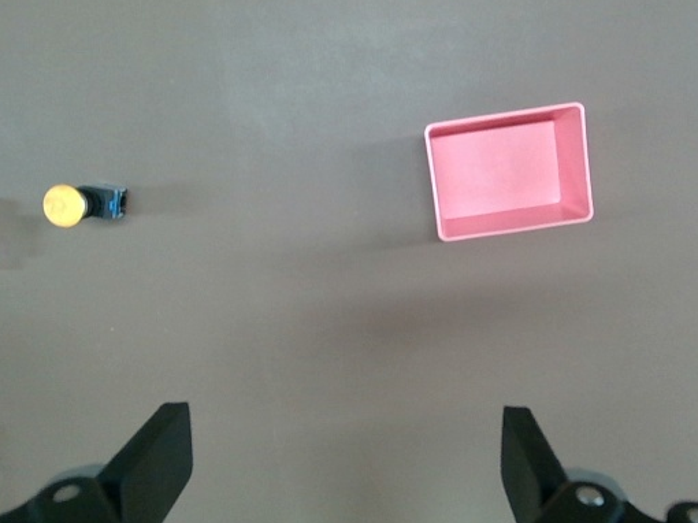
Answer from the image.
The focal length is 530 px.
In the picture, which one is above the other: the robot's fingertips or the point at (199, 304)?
In the picture, the point at (199, 304) is above the robot's fingertips.
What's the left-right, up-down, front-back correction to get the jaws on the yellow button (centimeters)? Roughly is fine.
That's 29 centimetres left, 4 centimetres up and 34 centimetres forward.
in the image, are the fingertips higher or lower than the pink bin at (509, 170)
The fingertips are lower in the image.
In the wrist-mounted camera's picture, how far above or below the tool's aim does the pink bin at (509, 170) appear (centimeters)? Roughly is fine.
Should be 7 centimetres up.
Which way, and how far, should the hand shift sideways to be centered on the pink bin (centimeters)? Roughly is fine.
About 14 centimetres right, I think.
